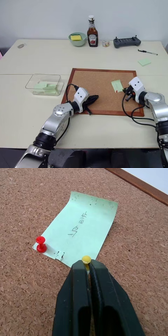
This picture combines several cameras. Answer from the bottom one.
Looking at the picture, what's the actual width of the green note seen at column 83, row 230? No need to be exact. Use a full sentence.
Measured across, the green note seen at column 83, row 230 comes to 51 mm.
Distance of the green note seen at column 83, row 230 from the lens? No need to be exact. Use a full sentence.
The green note seen at column 83, row 230 is at a depth of 128 mm.
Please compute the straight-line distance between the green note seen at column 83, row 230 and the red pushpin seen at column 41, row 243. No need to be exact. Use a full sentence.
The real-world distance between the green note seen at column 83, row 230 and the red pushpin seen at column 41, row 243 is approximately 44 mm.
